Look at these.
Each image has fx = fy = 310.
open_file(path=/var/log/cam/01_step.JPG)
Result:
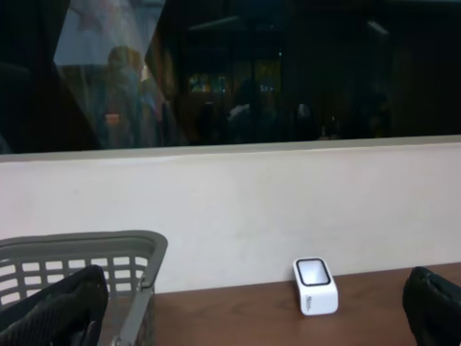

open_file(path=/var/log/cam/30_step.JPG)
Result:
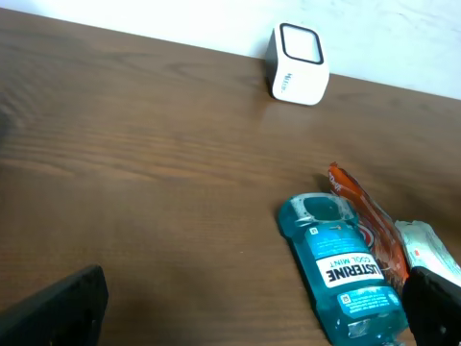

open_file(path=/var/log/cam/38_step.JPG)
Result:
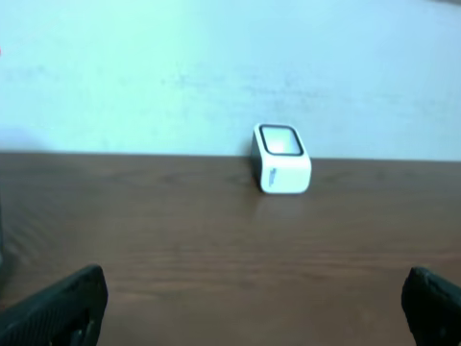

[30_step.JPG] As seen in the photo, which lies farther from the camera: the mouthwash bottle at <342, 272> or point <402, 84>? Point <402, 84>
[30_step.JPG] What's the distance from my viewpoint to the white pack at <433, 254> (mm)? 290mm
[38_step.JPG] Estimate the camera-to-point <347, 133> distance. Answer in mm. 684mm
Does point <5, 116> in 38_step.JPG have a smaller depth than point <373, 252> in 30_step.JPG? No
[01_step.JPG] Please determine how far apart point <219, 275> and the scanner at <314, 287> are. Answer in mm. 253mm
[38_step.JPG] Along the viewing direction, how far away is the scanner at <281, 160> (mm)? 510mm
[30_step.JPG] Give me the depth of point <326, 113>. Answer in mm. 501mm
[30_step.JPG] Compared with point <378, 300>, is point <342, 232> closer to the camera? No
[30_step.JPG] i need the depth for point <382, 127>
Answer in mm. 513mm
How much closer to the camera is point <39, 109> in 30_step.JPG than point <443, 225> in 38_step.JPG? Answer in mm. 152mm
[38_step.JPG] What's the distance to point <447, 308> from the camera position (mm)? 70mm
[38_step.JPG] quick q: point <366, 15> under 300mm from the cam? No
